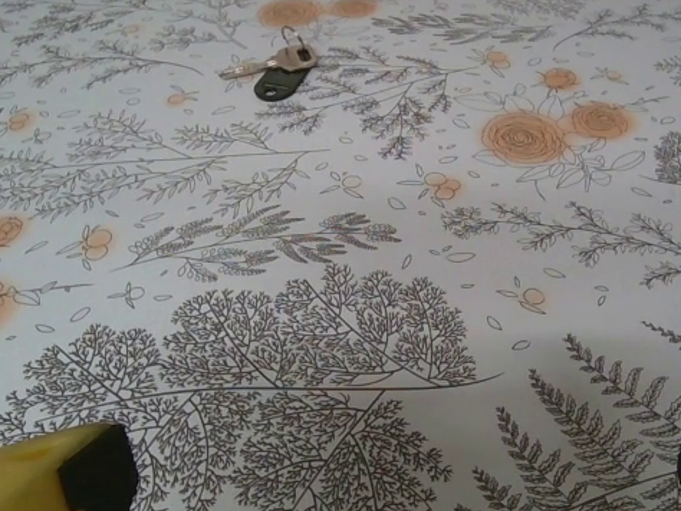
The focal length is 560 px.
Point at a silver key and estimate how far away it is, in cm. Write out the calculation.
Pixel: (296, 58)
Edges: (220, 72), (315, 53)
Apparent span = √((315 - 220)² + (72 - 53)²) = 97 px
True span ≈ 5.4 cm
Distance from the camera = focal length × true span / apparent span = 560 × 5.4 / 97 = 31.2 cm
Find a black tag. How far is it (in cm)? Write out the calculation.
Pixel: (276, 86)
Edges: (254, 86), (299, 84)
Apparent span = √((299 - 254)² + (86 - 84)²) = 45 px
True span ≈ 2.3 cm
Distance from the camera = focal length × true span / apparent span = 560 × 2.3 / 45 = 28.6 cm
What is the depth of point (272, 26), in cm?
34.4
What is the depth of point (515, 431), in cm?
17.4
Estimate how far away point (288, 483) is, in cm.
16.4
